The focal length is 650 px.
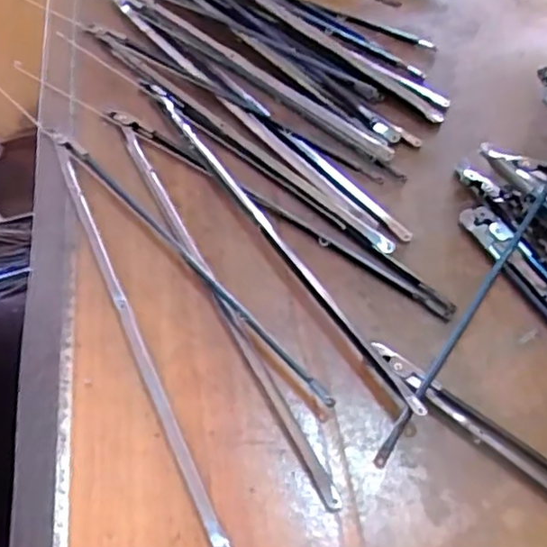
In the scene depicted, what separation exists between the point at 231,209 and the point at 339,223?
0.044 metres

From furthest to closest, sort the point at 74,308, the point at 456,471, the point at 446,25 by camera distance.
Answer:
the point at 446,25 → the point at 74,308 → the point at 456,471

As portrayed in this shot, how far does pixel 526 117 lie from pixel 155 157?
170mm

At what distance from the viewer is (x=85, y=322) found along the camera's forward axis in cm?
23.7

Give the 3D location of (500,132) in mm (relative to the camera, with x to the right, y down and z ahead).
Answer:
(104, -65, 296)

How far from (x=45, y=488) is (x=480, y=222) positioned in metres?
0.185

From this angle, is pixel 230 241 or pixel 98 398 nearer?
pixel 98 398

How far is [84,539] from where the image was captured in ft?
0.659

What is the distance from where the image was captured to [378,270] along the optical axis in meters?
0.252

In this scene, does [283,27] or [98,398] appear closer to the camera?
[98,398]

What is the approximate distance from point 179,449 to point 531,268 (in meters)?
0.144

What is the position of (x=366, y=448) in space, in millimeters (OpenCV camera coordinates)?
(30, 57, 216)

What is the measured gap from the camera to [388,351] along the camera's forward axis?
0.229m

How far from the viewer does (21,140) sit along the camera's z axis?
0.923 meters

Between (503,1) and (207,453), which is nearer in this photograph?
(207,453)

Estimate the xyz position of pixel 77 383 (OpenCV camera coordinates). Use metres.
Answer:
(-0.067, 0.038, 0.226)

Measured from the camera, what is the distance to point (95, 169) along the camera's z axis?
0.268 metres

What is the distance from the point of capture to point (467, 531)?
205mm

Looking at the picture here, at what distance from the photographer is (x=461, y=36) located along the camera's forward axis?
328 mm

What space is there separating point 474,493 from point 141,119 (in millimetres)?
199

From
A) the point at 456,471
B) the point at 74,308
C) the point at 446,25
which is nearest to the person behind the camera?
the point at 456,471

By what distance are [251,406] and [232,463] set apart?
20 millimetres

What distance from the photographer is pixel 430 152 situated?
0.287 meters
